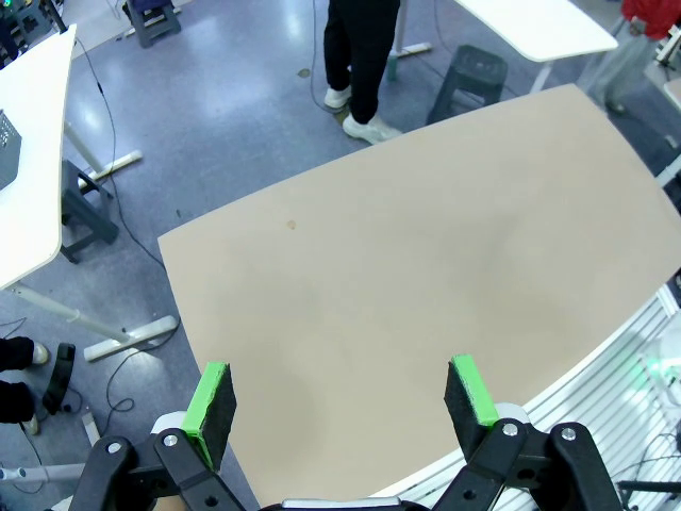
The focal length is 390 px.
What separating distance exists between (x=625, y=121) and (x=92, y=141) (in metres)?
3.58

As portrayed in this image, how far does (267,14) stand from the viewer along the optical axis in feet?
7.96

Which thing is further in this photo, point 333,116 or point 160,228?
point 333,116

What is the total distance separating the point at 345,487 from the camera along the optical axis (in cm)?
55.3

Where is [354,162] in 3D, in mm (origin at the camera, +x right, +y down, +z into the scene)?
(34, -210, 790)

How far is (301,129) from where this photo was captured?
77.28 inches

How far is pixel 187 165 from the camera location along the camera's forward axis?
1.89 m

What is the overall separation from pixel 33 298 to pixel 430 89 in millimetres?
2224

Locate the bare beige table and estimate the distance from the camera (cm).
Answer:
(426, 277), 69.1 cm

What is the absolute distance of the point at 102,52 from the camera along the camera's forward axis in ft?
7.75

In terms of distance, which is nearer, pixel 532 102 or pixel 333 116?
pixel 532 102

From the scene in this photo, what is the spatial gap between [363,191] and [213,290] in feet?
1.14

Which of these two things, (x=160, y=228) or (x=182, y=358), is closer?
(x=182, y=358)

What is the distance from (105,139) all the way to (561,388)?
2.54m

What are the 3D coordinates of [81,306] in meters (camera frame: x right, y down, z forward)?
(-1.274, 0.214, 1.609)

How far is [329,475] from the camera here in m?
0.56

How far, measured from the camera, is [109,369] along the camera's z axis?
1.49m

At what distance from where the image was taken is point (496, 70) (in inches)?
61.92
